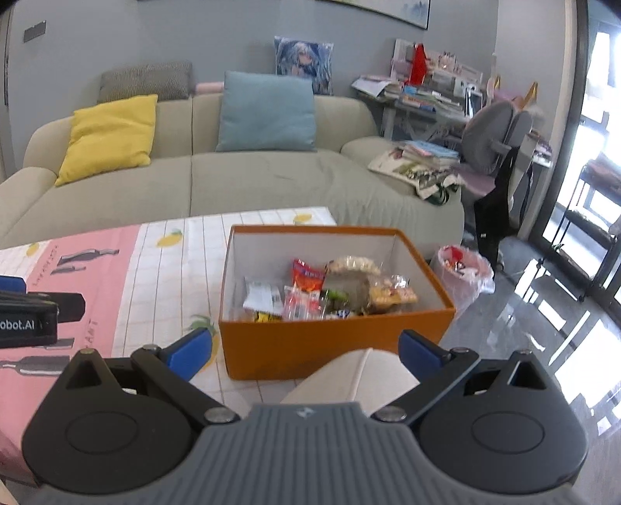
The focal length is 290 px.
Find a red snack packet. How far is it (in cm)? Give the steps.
Pixel: (309, 279)
Opposite edges: (292, 270), (322, 286)
Apparent span = sqrt((322 - 292)^2 + (286 - 270)^2) = 34 px
Actual span ≈ 5.7 cm
Distance = focal length * actual span / apparent span = 290 * 5.7 / 34 = 48.6 cm
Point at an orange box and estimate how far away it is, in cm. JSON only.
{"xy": [279, 349], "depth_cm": 33.1}
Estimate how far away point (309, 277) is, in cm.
49.5
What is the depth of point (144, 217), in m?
0.714
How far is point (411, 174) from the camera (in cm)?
105.6
